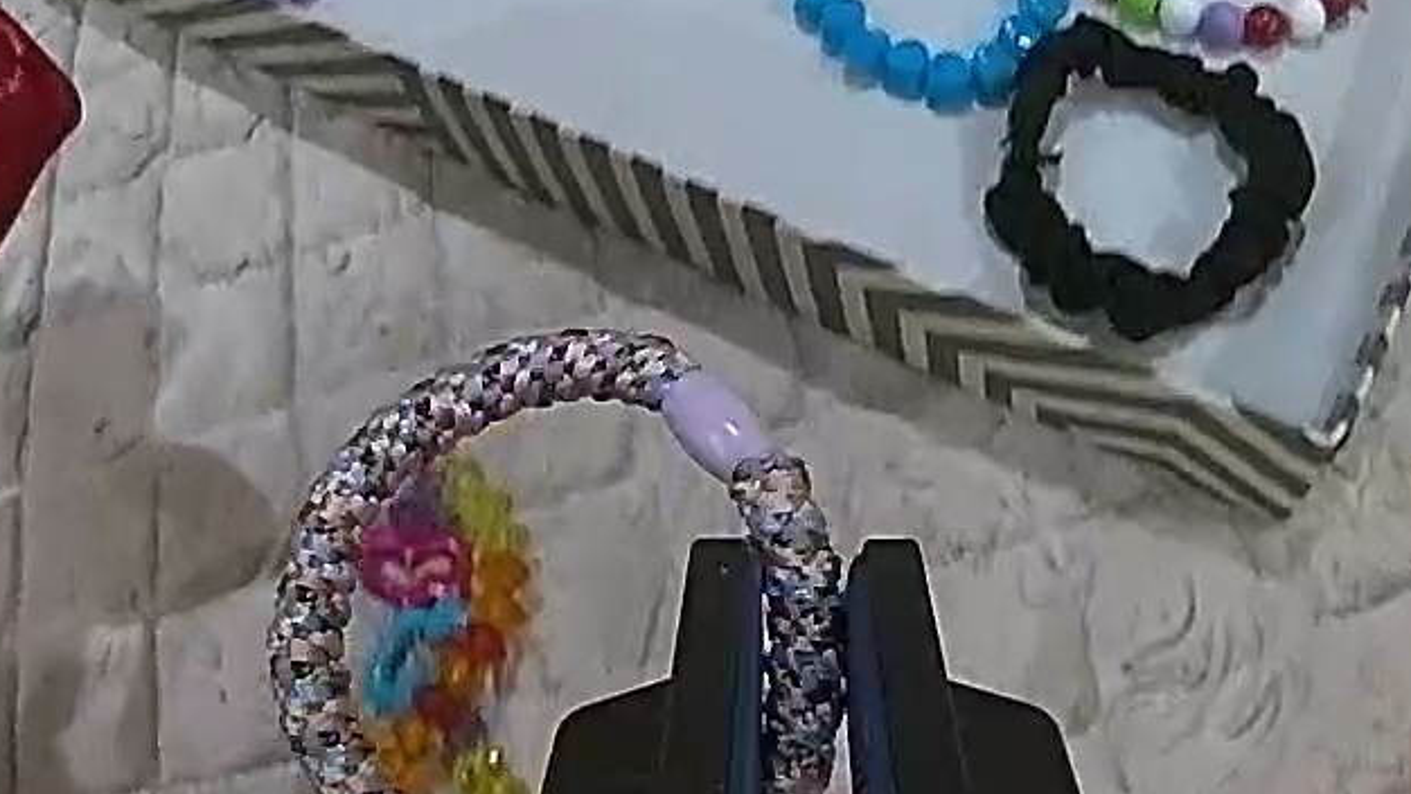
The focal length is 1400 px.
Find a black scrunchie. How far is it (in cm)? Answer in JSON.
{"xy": [1067, 265], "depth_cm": 24.4}
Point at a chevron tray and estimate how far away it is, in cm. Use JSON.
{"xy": [553, 10], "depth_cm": 30.6}
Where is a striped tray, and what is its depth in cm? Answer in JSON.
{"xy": [1092, 386], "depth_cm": 21.7}
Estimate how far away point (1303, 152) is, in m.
0.244
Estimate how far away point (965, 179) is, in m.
0.270
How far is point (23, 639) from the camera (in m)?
0.233
